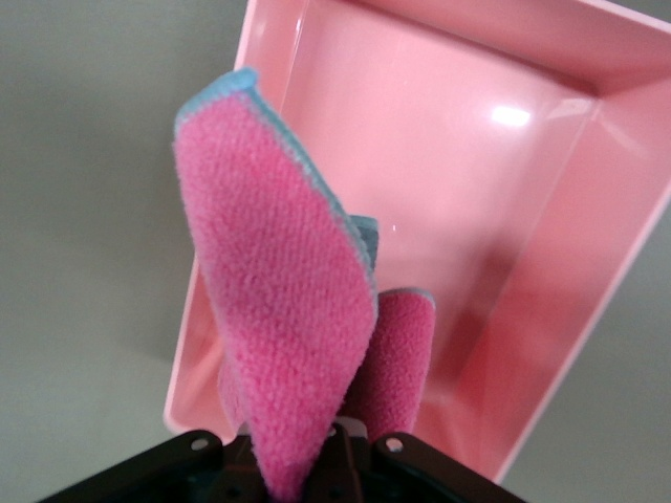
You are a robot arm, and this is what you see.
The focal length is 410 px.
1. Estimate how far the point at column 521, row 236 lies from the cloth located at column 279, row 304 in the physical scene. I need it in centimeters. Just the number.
27.5
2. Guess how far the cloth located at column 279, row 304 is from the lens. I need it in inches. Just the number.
4.3
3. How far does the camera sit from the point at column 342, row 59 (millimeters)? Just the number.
291
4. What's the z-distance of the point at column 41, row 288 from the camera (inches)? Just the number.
14.1
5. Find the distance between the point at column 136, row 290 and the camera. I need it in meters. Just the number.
0.357
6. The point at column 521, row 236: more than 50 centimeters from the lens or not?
no
